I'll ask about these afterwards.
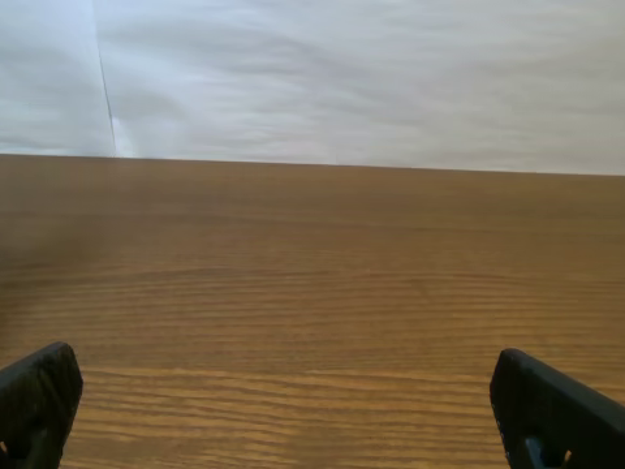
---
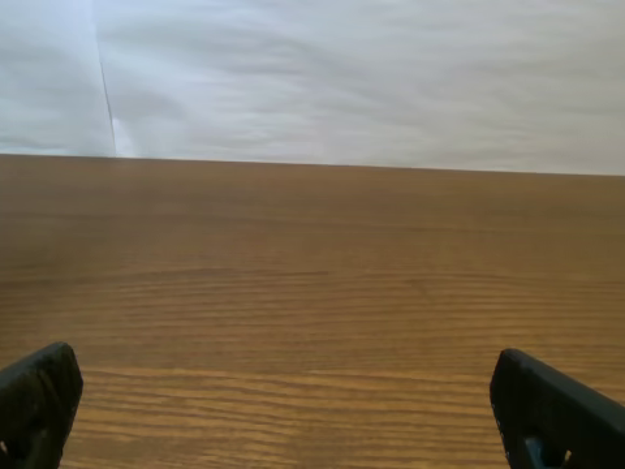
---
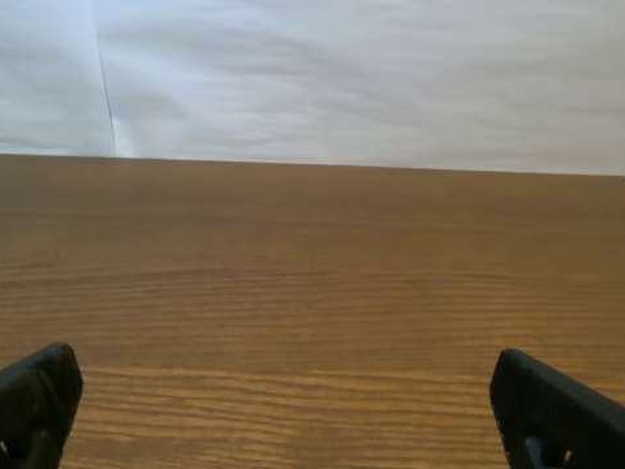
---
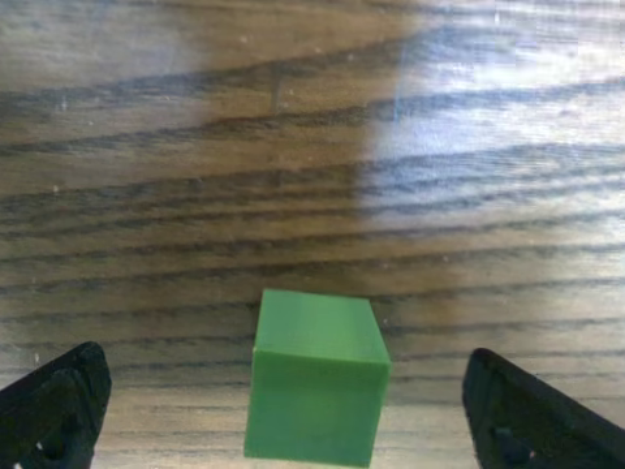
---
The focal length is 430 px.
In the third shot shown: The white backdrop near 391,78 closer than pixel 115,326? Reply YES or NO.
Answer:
NO
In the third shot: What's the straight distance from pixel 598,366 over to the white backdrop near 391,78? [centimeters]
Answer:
41.4 centimeters
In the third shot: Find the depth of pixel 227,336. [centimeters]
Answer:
33.5 centimeters
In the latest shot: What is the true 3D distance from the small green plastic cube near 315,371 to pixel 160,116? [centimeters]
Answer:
6.2 centimeters
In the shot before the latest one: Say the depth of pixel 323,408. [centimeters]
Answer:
28.8 centimeters
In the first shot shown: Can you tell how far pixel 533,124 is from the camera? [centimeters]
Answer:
63.8 centimeters
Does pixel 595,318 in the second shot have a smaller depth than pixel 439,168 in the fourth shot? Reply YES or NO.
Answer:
NO
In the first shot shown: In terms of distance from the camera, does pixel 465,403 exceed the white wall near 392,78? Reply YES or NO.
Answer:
NO
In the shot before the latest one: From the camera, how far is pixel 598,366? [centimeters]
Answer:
34.4 centimeters
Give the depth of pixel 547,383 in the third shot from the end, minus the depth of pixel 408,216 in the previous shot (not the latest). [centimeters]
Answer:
-44.3 centimeters
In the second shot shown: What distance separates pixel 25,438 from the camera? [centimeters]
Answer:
7.8 centimeters
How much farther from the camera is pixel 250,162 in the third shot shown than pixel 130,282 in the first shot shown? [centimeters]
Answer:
25.3 centimeters
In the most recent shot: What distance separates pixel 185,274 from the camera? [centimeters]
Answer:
10.1 centimeters
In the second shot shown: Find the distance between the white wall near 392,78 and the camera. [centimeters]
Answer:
58.8 centimeters
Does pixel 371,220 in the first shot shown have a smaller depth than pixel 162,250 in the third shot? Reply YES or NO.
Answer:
NO
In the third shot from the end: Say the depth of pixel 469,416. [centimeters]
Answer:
29.4 centimeters
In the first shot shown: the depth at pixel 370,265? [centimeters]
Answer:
43.5 centimeters
